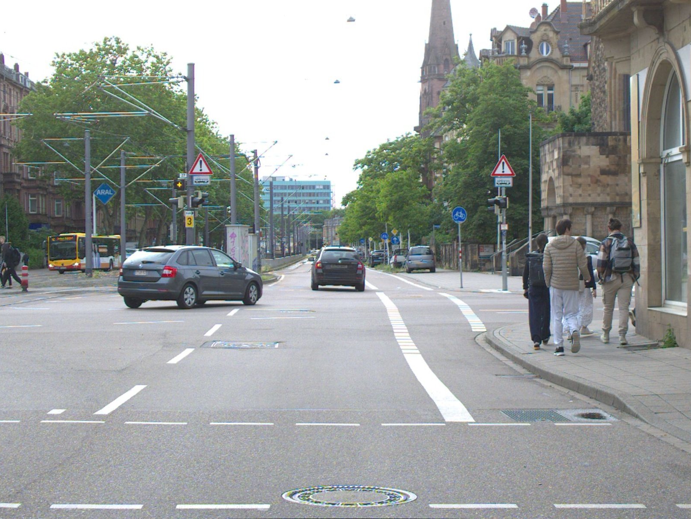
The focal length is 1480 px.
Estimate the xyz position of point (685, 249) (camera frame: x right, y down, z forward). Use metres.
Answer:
(4.81, -0.14, 20.96)

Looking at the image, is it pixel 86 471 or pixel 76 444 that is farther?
pixel 76 444

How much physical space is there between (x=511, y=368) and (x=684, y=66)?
4.70 m

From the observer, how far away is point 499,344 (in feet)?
76.4

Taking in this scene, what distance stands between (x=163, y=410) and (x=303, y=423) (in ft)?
5.30

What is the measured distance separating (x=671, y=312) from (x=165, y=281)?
15013 millimetres

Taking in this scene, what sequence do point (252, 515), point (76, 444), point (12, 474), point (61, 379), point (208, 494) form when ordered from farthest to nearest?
1. point (61, 379)
2. point (76, 444)
3. point (12, 474)
4. point (208, 494)
5. point (252, 515)

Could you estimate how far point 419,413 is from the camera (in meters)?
13.4

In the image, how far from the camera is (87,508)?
8.27m

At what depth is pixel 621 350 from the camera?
65.6ft

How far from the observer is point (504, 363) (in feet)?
65.8

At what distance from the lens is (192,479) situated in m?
9.29

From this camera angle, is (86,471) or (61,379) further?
(61,379)

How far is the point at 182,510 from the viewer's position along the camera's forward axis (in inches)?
322

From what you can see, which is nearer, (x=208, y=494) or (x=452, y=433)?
(x=208, y=494)

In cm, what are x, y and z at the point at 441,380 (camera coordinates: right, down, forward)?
(111, 139, 1712)

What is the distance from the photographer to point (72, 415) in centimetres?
1285

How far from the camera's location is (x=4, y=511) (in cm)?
816

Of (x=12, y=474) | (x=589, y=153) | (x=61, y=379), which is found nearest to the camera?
(x=12, y=474)

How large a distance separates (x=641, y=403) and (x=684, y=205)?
324 inches

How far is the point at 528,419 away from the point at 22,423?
4.31 m

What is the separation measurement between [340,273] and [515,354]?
26458 mm

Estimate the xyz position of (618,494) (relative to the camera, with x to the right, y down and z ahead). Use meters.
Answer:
(1.63, 1.39, 8.83)
